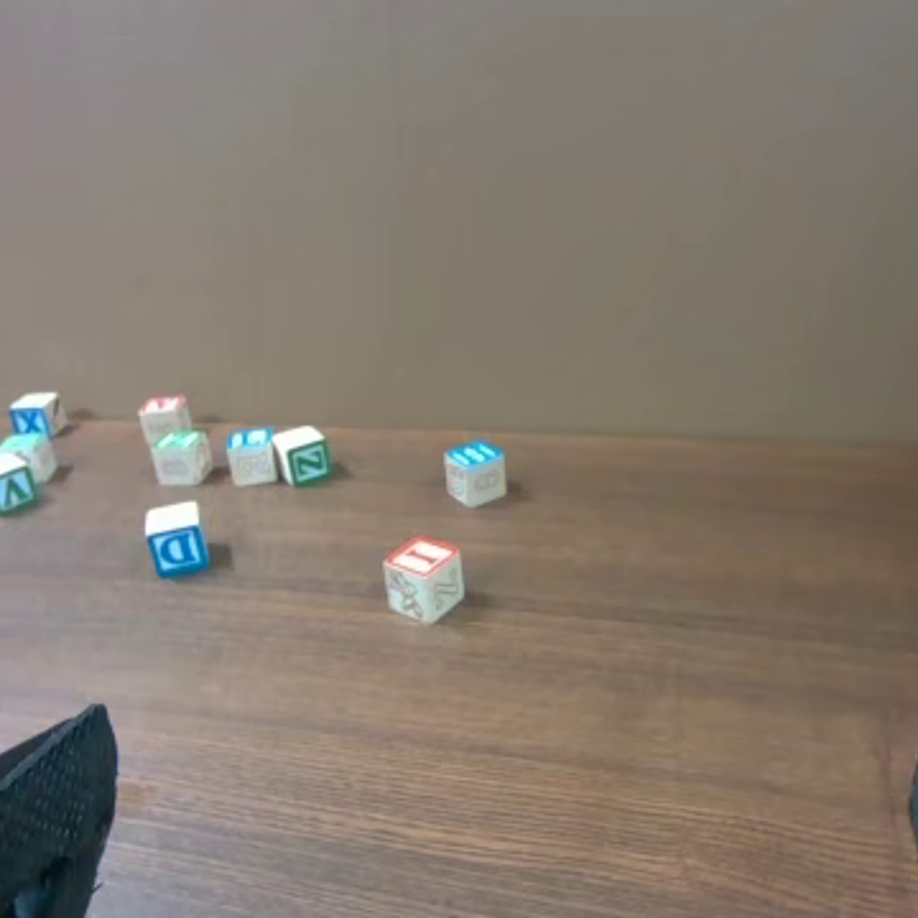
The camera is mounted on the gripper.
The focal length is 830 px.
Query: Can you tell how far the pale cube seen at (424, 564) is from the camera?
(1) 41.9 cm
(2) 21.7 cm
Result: 1
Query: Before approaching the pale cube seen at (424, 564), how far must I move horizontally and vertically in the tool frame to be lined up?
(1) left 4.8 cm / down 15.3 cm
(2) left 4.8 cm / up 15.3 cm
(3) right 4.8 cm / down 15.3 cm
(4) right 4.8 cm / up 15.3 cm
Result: 1
